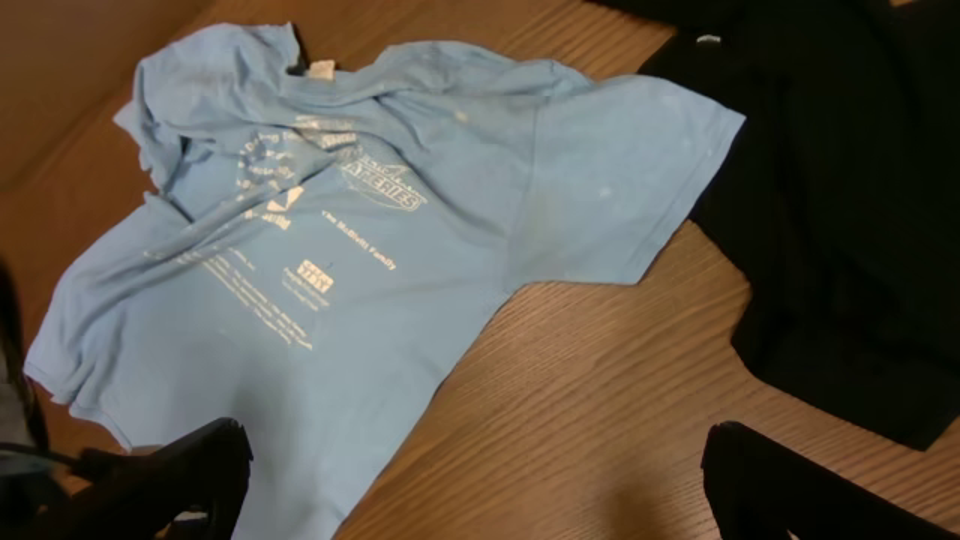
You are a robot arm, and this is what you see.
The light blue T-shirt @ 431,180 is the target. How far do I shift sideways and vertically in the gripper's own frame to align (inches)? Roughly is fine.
2 in to the left; 2 in down
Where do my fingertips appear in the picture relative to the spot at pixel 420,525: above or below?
above
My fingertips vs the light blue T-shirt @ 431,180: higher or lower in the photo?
lower
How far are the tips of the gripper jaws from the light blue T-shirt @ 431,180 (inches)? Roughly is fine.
15 in
